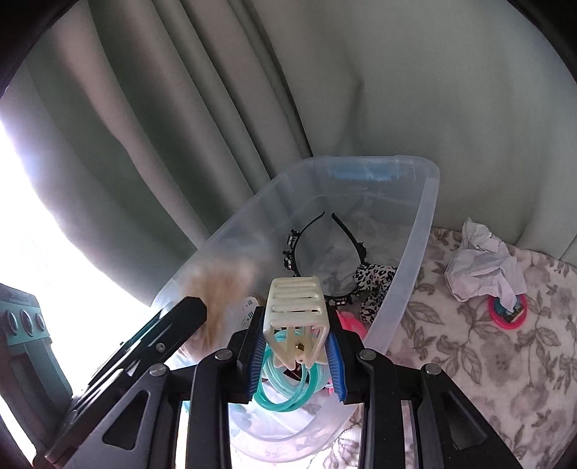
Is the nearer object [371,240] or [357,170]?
[357,170]

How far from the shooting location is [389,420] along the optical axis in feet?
0.148

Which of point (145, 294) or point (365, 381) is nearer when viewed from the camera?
point (365, 381)

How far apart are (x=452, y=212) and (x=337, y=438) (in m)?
0.343

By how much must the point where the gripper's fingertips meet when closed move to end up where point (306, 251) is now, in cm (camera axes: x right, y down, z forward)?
(2.5, -3.7, 23.5)

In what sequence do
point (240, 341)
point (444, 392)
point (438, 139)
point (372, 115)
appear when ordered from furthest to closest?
point (372, 115)
point (438, 139)
point (240, 341)
point (444, 392)

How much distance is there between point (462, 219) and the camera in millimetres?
266

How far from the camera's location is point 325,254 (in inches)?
15.35

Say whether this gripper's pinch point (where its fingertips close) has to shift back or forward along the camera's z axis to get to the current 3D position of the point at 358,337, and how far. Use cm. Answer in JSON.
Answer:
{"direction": "back", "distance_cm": 3.8}

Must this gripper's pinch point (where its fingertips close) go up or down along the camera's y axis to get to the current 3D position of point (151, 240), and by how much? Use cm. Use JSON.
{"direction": "up", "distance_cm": 5.1}

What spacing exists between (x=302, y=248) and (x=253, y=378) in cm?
28.7

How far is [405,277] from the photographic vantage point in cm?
12.0

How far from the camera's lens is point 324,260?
1.250 feet

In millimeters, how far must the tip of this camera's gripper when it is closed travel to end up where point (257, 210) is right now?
176

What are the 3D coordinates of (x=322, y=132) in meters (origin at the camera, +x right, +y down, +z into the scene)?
(0.049, -0.184, 0.303)

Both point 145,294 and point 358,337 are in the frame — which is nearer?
point 358,337

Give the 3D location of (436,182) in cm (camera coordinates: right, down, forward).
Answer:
(14.0, -6.7, 17.2)

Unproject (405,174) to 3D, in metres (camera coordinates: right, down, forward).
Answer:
(0.135, -0.091, 0.224)

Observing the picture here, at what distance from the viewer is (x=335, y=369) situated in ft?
0.258

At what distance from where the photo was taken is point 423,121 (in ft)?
0.663

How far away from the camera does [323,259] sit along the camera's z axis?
1.257 feet

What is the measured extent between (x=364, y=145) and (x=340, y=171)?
0.216 feet

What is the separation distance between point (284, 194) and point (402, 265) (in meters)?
0.212

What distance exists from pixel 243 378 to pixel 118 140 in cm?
24.9

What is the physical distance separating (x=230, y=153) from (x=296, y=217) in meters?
0.134

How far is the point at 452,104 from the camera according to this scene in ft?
0.520

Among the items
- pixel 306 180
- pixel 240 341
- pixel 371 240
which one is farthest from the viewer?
pixel 371 240
